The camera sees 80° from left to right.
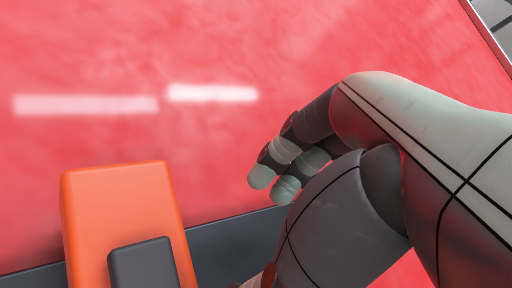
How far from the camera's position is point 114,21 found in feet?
1.032

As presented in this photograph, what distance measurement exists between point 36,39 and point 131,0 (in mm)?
114

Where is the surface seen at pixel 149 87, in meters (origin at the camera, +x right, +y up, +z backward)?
(-0.105, 0.056, -0.302)

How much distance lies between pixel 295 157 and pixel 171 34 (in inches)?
9.01

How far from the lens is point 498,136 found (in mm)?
67

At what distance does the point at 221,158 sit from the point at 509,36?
324.3cm

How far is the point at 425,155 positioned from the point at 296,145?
122 millimetres

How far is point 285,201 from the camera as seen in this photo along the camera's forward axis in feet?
0.728

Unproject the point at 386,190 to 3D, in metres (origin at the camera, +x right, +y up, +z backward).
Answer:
(0.036, -0.013, -0.084)

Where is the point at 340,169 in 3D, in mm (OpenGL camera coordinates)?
(26, -8, -95)

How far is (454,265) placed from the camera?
6.4cm

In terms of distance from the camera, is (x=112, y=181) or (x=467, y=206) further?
(x=112, y=181)

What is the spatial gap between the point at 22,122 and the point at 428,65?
779 millimetres

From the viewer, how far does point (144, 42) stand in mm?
323

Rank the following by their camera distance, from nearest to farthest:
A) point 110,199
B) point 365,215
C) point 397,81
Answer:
point 365,215, point 397,81, point 110,199

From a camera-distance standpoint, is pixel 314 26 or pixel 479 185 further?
pixel 314 26

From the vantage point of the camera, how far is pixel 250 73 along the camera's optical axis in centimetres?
38.7

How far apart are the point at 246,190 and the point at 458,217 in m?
0.252

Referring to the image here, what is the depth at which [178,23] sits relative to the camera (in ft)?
1.182

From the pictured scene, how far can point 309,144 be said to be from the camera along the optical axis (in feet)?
0.634

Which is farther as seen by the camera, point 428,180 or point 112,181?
point 112,181

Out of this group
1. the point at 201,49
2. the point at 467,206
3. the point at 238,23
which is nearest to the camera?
the point at 467,206

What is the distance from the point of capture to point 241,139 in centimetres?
33.3
